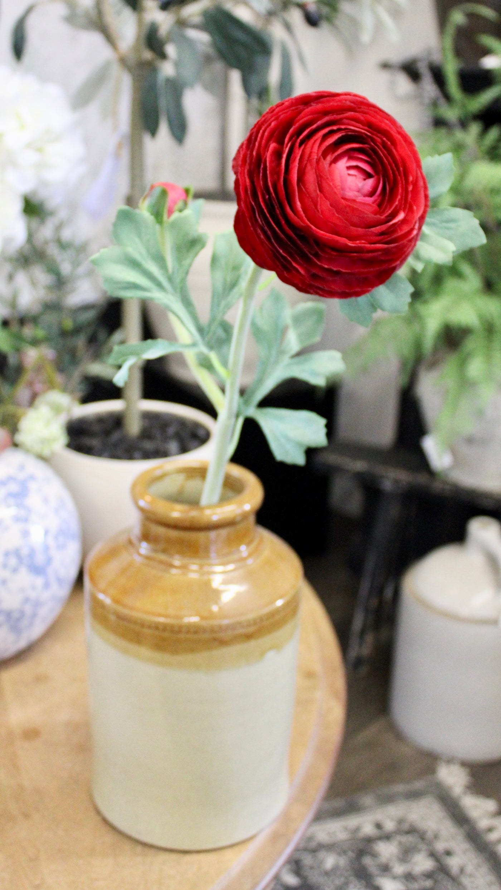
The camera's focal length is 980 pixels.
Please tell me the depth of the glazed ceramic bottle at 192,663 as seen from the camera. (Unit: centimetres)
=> Approximately 45.4cm.
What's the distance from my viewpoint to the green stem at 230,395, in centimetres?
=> The depth is 45.8cm.
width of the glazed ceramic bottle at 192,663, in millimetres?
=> Something like 97mm.
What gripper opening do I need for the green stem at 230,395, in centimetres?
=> 0.7cm
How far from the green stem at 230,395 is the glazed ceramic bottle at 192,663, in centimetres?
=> Around 12.5cm.
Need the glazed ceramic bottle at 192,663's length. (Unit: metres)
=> Looks like 0.185m.
